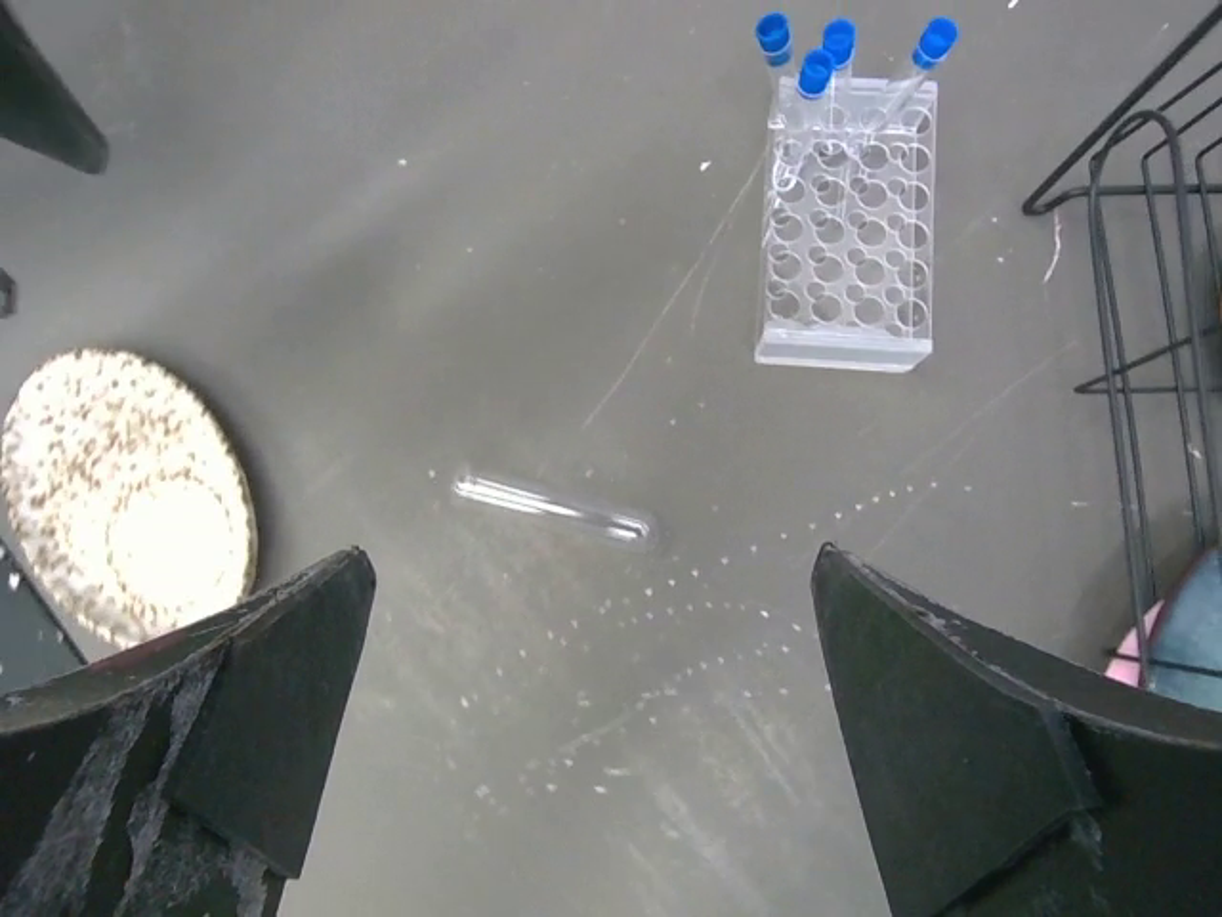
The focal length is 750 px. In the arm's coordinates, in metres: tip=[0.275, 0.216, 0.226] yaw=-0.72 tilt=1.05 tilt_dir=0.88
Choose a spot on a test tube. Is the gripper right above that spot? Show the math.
Test tube: pixel (940, 37)
Where the gripper would land: (615, 586)
Offset right in the image ≈ 0.131 m
Offset up in the image ≈ 0.215 m
Image right, in the arm's axes = (cos(yaw), sin(yaw)) = (cos(-0.72), sin(-0.72)) = (0.752, -0.659)
Image up, in the arm's axes = (-sin(yaw), cos(yaw)) = (0.659, 0.752)
Move = offset right × image right + offset up × image up = 0.131 × (0.752, -0.659) + 0.215 × (0.659, 0.752) = (0.240, 0.075) m
Goal = tip + move = (0.275, 0.216) + (0.240, 0.075) = (0.515, 0.291) m
Length of the move = √(0.240² + 0.075²) = 0.251 m
Lined up (within 0.02 m)? 0.251 ≥ 0.02, so no
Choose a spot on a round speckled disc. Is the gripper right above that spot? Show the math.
Round speckled disc: pixel (121, 472)
Where the gripper would land: (615, 586)
Offset right in the image ≈ -0.251 m
Offset up in the image ≈ 0.054 m
Image right, in the arm's axes = (cos(yaw), sin(yaw)) = (cos(-0.72), sin(-0.72)) = (0.752, -0.659)
Image up, in the arm's axes = (-sin(yaw), cos(yaw)) = (0.659, 0.752)
Move = offset right × image right + offset up × image up = -0.251 × (0.752, -0.659) + 0.054 × (0.659, 0.752) = (-0.153, 0.206) m
Goal = tip + move = (0.275, 0.216) + (-0.153, 0.206) = (0.122, 0.422) m
Length of the move = √((-0.153)² + 0.206²) = 0.257 m
Lined up (within 0.02 m)? 0.257 ≥ 0.02, so no
